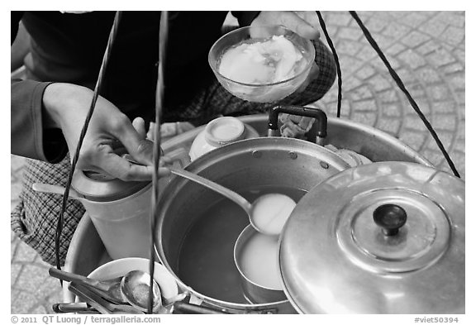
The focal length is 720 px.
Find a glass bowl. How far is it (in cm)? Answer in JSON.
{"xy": [263, 88], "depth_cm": 108.4}
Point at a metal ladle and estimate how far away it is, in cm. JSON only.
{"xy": [240, 202], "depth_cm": 103.3}
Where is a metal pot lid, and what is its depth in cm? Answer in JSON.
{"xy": [377, 243], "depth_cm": 80.8}
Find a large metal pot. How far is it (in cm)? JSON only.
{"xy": [222, 238], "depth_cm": 110.6}
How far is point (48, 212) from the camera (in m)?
1.25
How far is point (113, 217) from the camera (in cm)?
102.5
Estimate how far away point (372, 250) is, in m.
0.81
